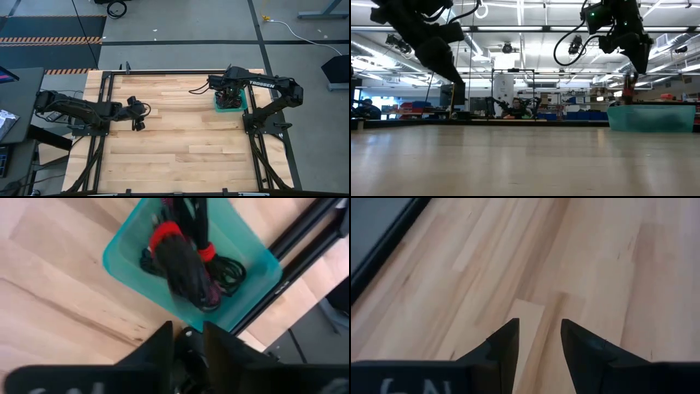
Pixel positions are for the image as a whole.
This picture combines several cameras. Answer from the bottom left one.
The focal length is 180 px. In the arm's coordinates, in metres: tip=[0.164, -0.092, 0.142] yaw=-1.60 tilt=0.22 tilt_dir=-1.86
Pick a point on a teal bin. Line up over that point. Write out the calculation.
Teal bin: at (126, 258)
Where the gripper would land: (158, 266)
Gap right in the image: about -0.042 m
Gap up in the image: about 0.014 m
Image right, in the arm's axes = (cos(yaw), sin(yaw)) = (cos(-1.60), sin(-1.60)) = (-0.029, -1.000)
Image up, in the arm's axes = (-sin(yaw), cos(yaw)) = (1.000, -0.029)
Move = gap right * image right + gap up * image up = -0.042 * (-0.029, -1.000) + 0.014 * (1.000, -0.029) = (0.015, 0.042) m
Goal = tip + move = (0.164, -0.092) + (0.015, 0.042) = (0.179, -0.050) m
Distance to move = sqrt(0.015^2 + 0.042^2) = 0.045 m
Lined up already (within 0.02 m)? 0.045 >= 0.02, so no
